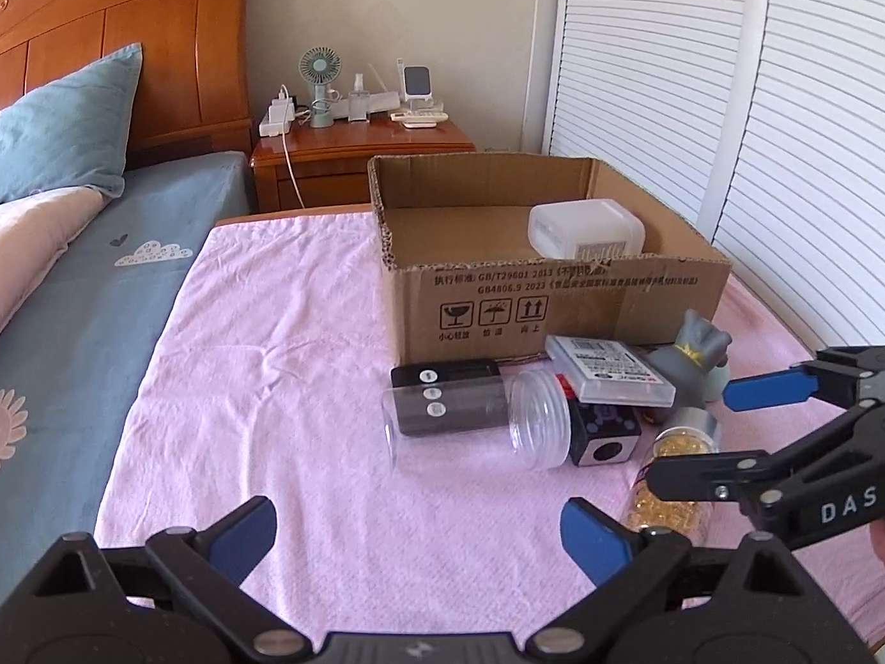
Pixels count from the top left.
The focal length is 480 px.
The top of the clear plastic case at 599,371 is 2.1 in above the table.
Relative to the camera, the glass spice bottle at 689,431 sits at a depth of 8.8 in.
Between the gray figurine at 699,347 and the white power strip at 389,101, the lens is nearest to the gray figurine.
